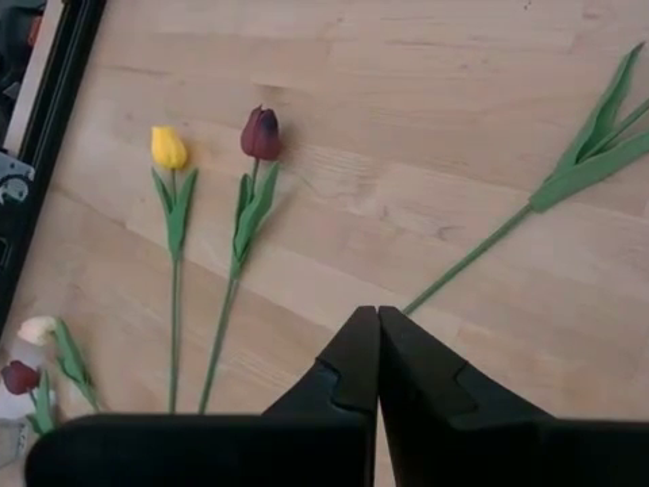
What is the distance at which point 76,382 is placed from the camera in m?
0.505

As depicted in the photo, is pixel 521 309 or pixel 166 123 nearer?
pixel 521 309

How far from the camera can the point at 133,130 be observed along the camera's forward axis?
0.536 meters

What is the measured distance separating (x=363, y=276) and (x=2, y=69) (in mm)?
1743

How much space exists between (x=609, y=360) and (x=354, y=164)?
224mm

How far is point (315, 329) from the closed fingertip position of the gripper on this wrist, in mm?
254

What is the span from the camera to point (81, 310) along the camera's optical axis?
53.9cm

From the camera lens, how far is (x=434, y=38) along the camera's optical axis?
0.337 meters

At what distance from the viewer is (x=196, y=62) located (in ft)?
1.600

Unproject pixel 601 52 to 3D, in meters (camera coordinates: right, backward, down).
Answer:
(0.178, -0.273, -0.123)

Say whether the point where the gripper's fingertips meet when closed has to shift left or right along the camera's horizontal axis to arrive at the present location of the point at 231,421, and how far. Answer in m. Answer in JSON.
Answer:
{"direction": "left", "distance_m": 0.022}

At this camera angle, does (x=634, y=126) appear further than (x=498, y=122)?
No

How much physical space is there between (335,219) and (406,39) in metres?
0.156

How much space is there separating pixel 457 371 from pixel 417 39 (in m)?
0.334

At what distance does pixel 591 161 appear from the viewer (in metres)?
0.260

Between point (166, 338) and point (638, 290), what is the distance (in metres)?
0.406

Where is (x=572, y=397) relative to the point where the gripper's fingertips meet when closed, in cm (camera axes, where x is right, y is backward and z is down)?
(13.5, -14.6, 7.3)

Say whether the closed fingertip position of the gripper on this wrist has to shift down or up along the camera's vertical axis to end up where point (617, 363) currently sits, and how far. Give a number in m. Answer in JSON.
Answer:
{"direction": "down", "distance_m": 0.050}

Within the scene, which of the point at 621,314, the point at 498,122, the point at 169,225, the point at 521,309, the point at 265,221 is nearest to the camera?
the point at 621,314

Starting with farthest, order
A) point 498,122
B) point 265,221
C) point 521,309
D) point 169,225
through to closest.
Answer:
1. point 169,225
2. point 265,221
3. point 498,122
4. point 521,309

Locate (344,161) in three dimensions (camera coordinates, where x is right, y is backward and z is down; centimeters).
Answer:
(1.7, -36.5, -6.8)

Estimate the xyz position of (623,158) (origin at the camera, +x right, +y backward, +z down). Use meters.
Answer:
(0.179, -0.254, -0.051)

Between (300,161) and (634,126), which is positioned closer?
(634,126)

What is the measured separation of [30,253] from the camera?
630 millimetres

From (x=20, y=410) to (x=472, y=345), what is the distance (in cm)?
59.3

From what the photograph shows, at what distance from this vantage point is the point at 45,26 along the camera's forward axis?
70.6 cm

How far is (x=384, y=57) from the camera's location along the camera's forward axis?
35.8cm
